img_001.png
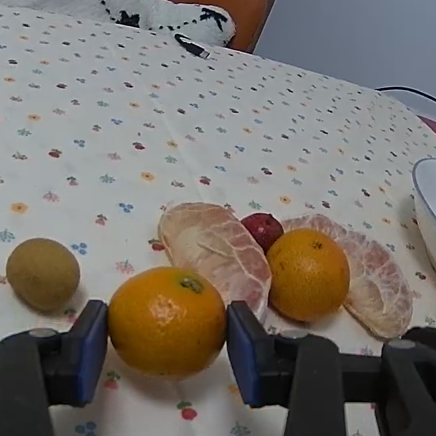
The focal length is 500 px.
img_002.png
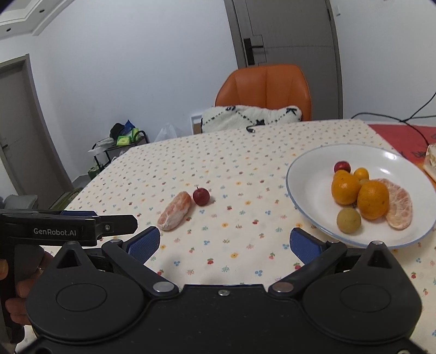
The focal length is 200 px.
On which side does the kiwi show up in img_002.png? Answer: Right
